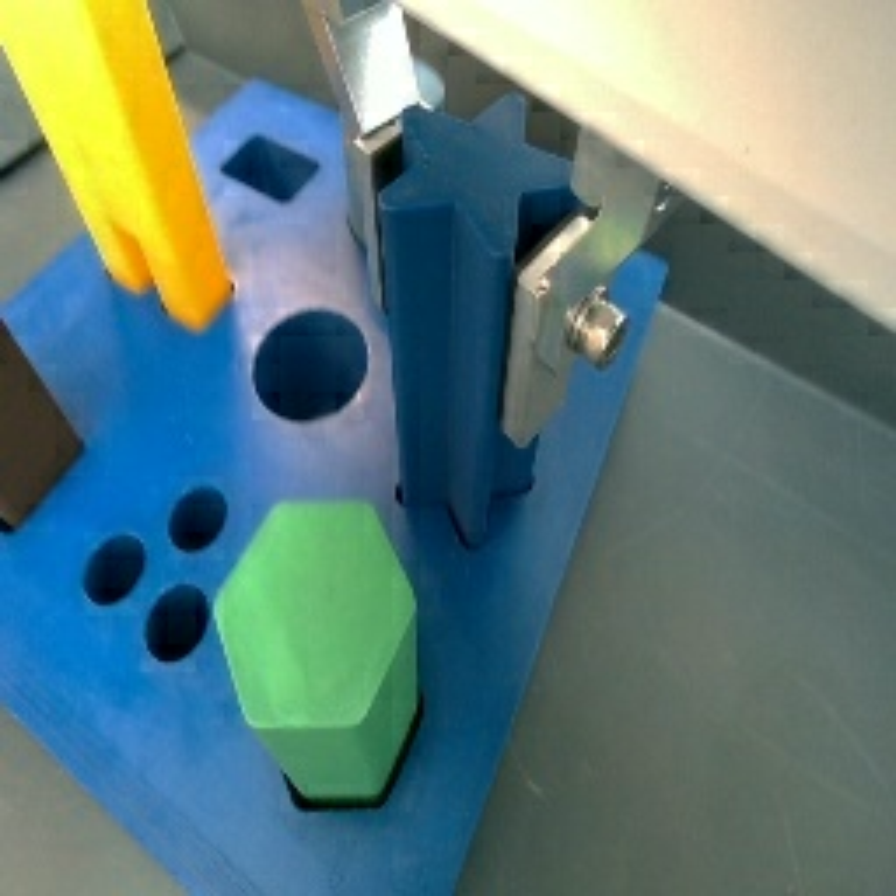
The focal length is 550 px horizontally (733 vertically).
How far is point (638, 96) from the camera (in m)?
0.068
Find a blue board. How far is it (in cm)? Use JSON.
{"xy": [162, 411], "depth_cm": 19.5}
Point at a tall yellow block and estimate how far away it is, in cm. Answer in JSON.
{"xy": [92, 71], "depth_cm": 15.3}
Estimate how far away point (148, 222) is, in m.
0.185
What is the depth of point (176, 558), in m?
0.171
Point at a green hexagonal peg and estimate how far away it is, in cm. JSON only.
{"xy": [316, 617], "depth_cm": 11.0}
